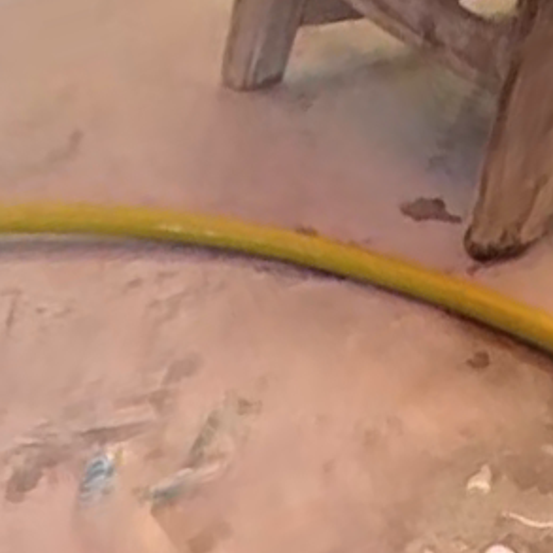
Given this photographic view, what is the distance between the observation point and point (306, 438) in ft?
1.889

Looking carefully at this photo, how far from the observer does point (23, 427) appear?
1.882 feet

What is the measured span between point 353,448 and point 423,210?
24.4 centimetres

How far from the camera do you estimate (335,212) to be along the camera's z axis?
0.742m

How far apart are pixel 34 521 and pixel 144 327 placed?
0.495 ft

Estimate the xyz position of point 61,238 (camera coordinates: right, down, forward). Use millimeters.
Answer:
(-136, -24, 700)

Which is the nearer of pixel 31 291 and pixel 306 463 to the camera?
pixel 306 463

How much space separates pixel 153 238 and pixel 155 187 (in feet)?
0.150

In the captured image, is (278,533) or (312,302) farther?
(312,302)

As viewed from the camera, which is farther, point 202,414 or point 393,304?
point 393,304

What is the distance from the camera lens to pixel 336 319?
0.655 m

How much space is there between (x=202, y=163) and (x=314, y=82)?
0.532 ft

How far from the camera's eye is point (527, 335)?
0.660 m

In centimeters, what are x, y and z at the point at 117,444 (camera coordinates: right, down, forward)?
(-8.1, 8.6, 56.7)

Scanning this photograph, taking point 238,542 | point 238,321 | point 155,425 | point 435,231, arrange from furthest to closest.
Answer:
point 435,231 > point 238,321 > point 155,425 > point 238,542

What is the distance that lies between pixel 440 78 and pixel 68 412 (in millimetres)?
469

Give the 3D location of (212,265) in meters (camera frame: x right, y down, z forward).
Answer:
(-0.040, -0.007, 0.693)

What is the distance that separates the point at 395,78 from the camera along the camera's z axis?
3.016 feet

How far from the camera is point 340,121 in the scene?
0.862 metres

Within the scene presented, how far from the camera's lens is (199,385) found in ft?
1.994

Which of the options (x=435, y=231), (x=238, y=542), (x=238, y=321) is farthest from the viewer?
(x=435, y=231)

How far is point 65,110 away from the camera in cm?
85.3

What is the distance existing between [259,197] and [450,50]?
6.41 inches
